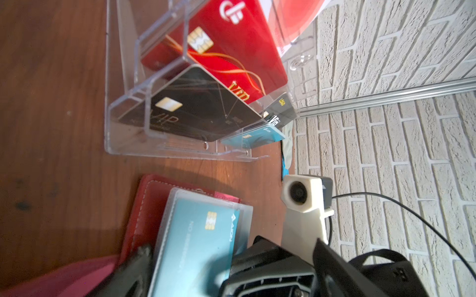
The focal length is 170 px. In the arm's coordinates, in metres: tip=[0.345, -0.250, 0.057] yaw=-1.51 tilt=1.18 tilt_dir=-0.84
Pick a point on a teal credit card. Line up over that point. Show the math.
Teal credit card: at (192, 272)
Where the gripper would land: (170, 238)
Error right in the picture ≈ -0.009 m (as if seen from straight overhead; perspective puts the point's pixel right of the landing spot)
Error up in the picture ≈ -0.010 m
Picture right, in the arm's axes = (cos(yaw), sin(yaw)) = (cos(-1.51), sin(-1.51)) = (0.061, -0.998)
Picture up, in the arm's axes = (-sin(yaw), cos(yaw)) = (0.998, 0.061)
Move = error right × picture right + error up × picture up = -0.009 × (0.061, -0.998) + (-0.010) × (0.998, 0.061) = (-0.011, 0.008) m
New position = tip + move = (0.345, -0.250) + (-0.011, 0.008) = (0.334, -0.242) m
Distance to move = √((-0.011)² + 0.008²) = 0.014 m
Lined up already (within 0.02 m)? 0.014 < 0.02, so yes
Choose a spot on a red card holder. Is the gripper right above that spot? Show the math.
Red card holder: at (156, 186)
Where the gripper would land: (170, 238)
Error right in the picture ≈ -0.018 m
Error up in the picture ≈ 0.034 m
Picture right, in the arm's axes = (cos(yaw), sin(yaw)) = (cos(-1.51), sin(-1.51)) = (0.061, -0.998)
Picture up, in the arm's axes = (-sin(yaw), cos(yaw)) = (0.998, 0.061)
Move = error right × picture right + error up × picture up = -0.018 × (0.061, -0.998) + 0.034 × (0.998, 0.061) = (0.033, 0.020) m
New position = tip + move = (0.345, -0.250) + (0.033, 0.020) = (0.378, -0.230) m
Distance to move = √(0.033² + 0.020²) = 0.039 m
Lined up (within 0.02 m)? 0.039 ≥ 0.02, so no
